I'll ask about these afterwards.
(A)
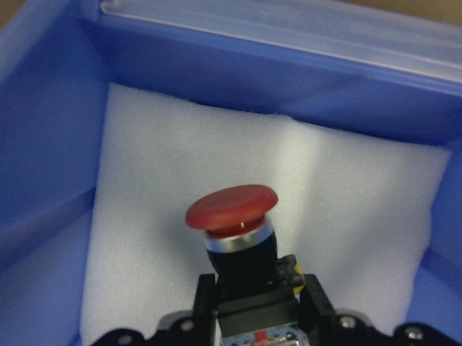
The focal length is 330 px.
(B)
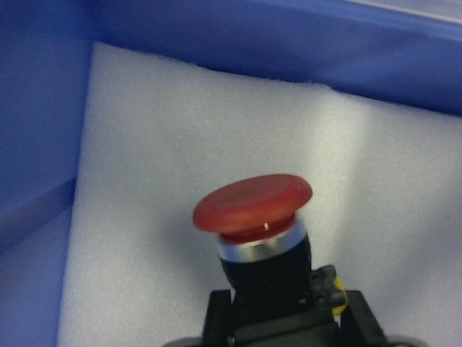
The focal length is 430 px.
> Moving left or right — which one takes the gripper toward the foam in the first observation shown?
right
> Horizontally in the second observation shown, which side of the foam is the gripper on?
left
